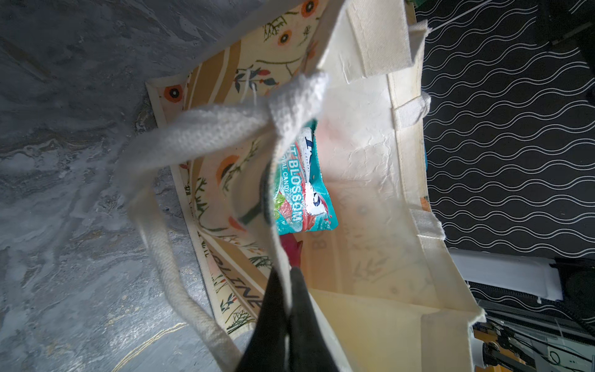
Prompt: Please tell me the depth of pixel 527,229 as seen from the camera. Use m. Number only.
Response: 0.568

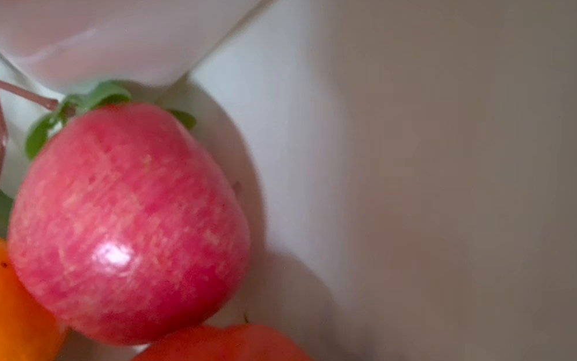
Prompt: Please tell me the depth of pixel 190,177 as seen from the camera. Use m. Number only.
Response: 0.083

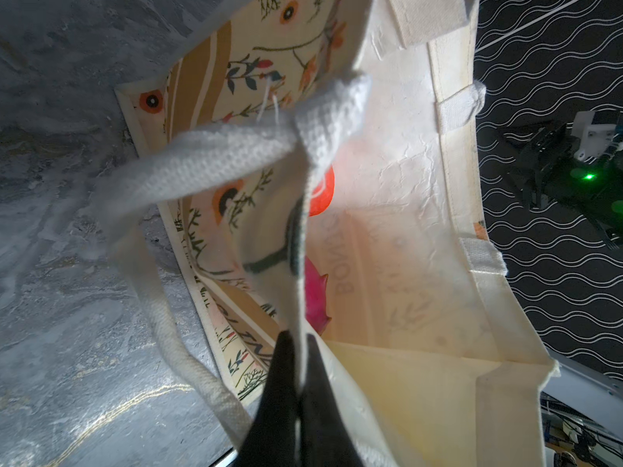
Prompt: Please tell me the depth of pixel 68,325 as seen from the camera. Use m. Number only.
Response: 0.227

